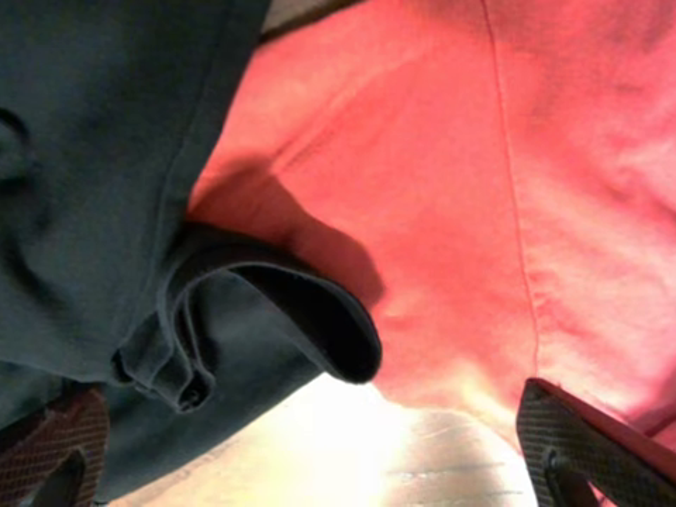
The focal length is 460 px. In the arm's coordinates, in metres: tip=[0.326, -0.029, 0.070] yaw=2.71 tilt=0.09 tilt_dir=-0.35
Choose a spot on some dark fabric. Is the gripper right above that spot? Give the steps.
Dark fabric: pixel (45, 104)
Spot straight below the gripper: (330, 249)
Offset right in the picture: about -0.099 m
Offset up in the picture: about 0.051 m
Picture right, in the arm's axes = (cos(yaw), sin(yaw)) = (cos(2.71), sin(2.71)) = (-0.908, 0.418)
Picture up, in the arm's axes = (-sin(yaw), cos(yaw)) = (-0.418, -0.908)
Move = offset right * picture right + offset up * picture up = -0.099 * (-0.908, 0.418) + 0.051 * (-0.418, -0.908) = (0.069, -0.088) m
Target = tip + move = (0.326, -0.029) + (0.069, -0.088) = (0.395, -0.117) m
Distance to move = sqrt(0.069^2 + (-0.088)^2) = 0.112 m
Lined up (within 0.02 m)? 0.112 >= 0.02, so no
